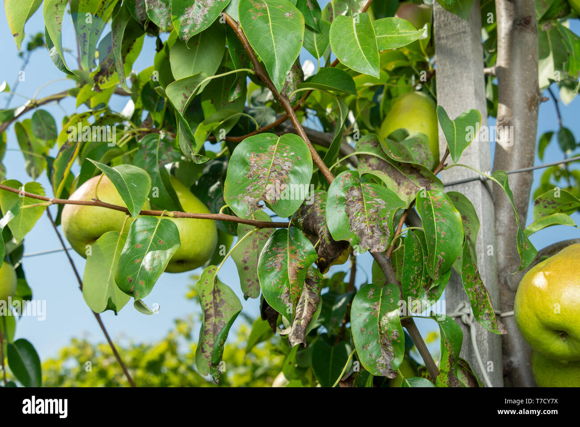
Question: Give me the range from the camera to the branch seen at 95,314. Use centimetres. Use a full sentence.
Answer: The distance between the lens and the branch seen at 95,314 is 61.2 cm.

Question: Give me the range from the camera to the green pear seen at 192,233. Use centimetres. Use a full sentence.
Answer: The distance between the lens and the green pear seen at 192,233 is 53.8 cm.

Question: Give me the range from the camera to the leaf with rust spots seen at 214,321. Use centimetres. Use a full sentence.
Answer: The distance between the lens and the leaf with rust spots seen at 214,321 is 45.3 cm.

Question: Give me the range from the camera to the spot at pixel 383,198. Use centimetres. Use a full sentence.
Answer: The distance between the lens and the spot at pixel 383,198 is 42.0 cm.

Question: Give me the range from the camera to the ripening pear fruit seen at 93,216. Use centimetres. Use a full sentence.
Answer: The distance between the lens and the ripening pear fruit seen at 93,216 is 52.3 cm.

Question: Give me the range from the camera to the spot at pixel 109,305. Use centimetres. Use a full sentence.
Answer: The distance between the lens and the spot at pixel 109,305 is 47.3 cm.

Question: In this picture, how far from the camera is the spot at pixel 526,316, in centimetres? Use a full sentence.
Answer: Judging by eye, the spot at pixel 526,316 is 47.9 cm from the camera.

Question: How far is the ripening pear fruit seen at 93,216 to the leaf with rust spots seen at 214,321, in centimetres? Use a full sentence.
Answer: Between the ripening pear fruit seen at 93,216 and the leaf with rust spots seen at 214,321, the distance is 14.1 cm.

